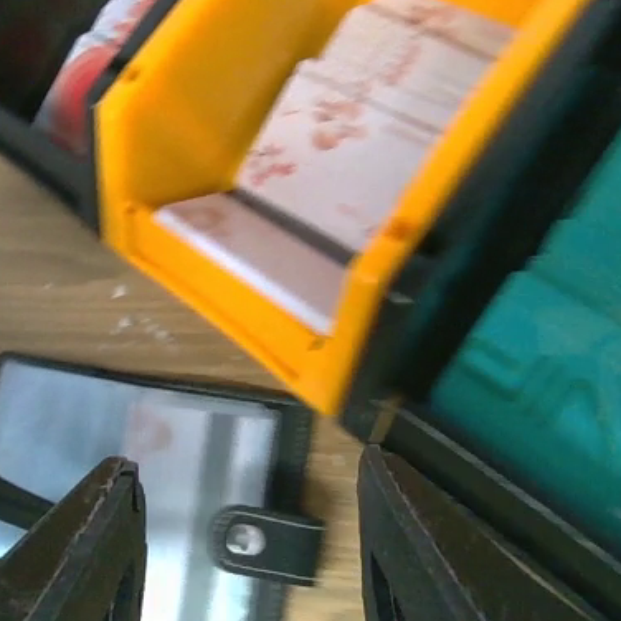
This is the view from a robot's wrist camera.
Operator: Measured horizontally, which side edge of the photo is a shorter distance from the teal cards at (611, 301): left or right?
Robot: right
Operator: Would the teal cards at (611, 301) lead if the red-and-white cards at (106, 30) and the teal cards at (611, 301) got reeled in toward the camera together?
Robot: yes
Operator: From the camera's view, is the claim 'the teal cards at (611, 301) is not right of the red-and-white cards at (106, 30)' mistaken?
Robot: yes
